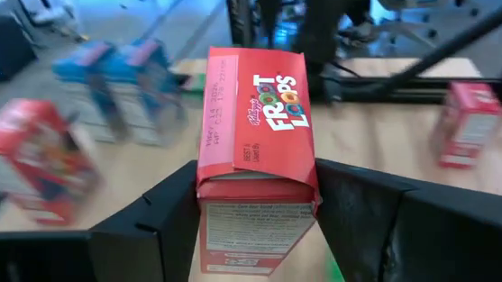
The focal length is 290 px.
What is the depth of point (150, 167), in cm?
37.1
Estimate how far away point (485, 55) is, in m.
2.182
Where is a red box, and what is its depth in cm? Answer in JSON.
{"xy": [471, 112], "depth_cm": 40.2}
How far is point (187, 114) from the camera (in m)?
0.443
